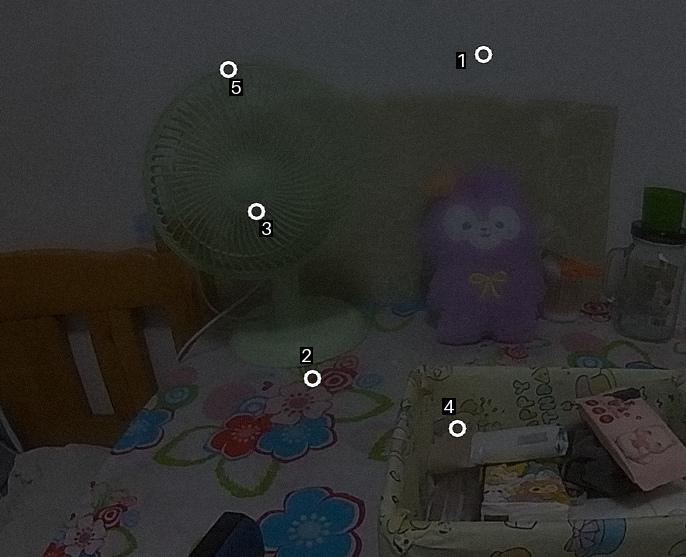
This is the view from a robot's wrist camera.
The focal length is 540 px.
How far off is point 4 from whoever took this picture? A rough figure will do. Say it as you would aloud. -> Fourteen inches.
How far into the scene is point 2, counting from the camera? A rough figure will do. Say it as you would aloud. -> Twenty-two inches.
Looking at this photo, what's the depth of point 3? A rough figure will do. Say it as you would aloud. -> Nineteen inches.
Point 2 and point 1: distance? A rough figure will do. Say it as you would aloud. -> Eighteen inches.
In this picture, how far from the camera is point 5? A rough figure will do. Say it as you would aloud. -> Eighteen inches.
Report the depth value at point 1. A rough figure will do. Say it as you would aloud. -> Twenty-five inches.
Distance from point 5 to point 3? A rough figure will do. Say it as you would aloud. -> Five inches.
